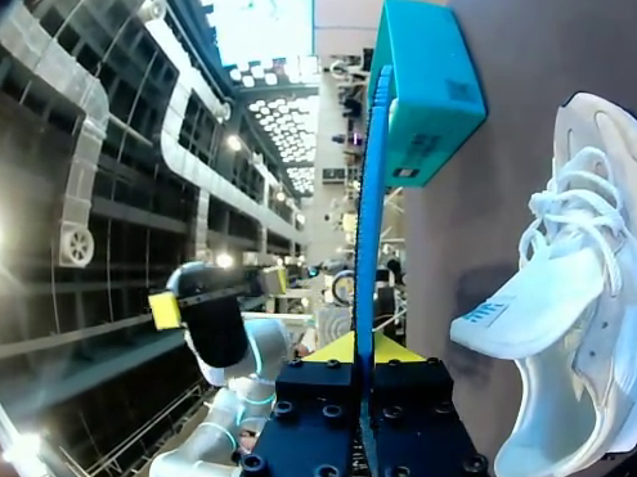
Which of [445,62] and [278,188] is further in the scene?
[278,188]

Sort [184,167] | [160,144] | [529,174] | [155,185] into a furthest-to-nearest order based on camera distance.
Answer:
1. [184,167]
2. [155,185]
3. [160,144]
4. [529,174]

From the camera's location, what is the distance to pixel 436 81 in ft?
1.063

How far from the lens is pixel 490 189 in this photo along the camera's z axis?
32.9 cm

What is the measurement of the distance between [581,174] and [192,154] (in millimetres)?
7007

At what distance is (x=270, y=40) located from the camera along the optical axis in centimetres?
140.6

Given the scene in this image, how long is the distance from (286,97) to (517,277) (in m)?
8.285

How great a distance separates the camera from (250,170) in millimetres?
8332

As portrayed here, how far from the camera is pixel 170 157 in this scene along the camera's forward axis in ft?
16.854

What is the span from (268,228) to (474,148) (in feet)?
27.279

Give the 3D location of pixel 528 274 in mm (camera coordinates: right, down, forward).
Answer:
(103, 19, 105)

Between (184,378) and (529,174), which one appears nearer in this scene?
(529,174)

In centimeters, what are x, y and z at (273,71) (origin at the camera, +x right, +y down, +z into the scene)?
(-146.3, -466.4, 655.9)

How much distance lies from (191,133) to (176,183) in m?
1.295

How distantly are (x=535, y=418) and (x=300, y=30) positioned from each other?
1.906 meters

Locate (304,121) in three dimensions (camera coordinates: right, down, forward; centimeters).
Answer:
(-51.3, -345.4, 753.3)

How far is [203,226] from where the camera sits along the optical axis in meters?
6.769

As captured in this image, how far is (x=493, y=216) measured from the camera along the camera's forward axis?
0.325m

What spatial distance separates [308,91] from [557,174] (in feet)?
26.526

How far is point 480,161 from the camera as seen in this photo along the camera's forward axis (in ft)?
1.155

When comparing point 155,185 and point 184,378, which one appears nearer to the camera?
point 155,185

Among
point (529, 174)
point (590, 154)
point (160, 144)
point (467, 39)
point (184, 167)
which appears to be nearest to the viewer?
point (590, 154)

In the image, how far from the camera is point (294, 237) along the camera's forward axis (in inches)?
331.84
